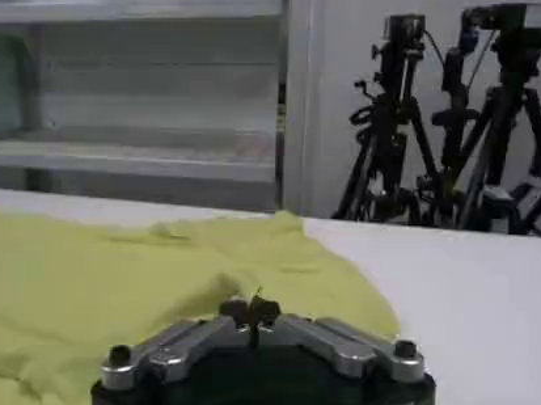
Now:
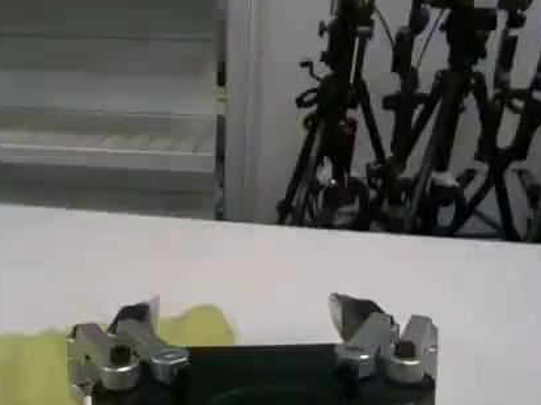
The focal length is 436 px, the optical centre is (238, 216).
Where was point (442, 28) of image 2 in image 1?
[493, 48]
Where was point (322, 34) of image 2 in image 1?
[375, 57]
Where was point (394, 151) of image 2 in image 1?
[445, 164]
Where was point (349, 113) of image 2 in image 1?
[399, 129]
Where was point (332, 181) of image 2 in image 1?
[382, 192]
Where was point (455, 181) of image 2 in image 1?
[508, 195]
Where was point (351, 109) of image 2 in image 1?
[402, 125]
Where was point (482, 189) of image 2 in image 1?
[539, 205]
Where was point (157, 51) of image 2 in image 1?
[223, 75]
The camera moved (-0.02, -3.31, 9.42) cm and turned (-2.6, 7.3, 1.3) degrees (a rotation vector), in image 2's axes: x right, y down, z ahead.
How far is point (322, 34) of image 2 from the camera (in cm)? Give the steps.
Match in image 1: (375, 57)
Lens distortion: small
With the camera's turn undone = (375, 57) rotated by (2.6, -7.3, -1.3) degrees = (314, 37)
Parallax in x = 314 - 322 = -8 px, too small to triangulate
Estimated depth ≈ 98.9 cm
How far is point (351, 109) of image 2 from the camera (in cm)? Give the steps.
Match in image 1: (402, 125)
Lens distortion: small
With the camera's turn undone = (402, 125) rotated by (2.6, -7.3, -1.3) degrees = (340, 105)
Parallax in x = 340 - 351 = -11 px
Pixels from centre = 340 - 238 = 102 px
Depth = (focal length * move right - pixels from centre * move ahead) / parallax = (436 * (-0.02) - 102 * 9.42) / (-11) = (-8.72 - 960.84) / (-11) = -969.56 / (-11) = 88.1 cm
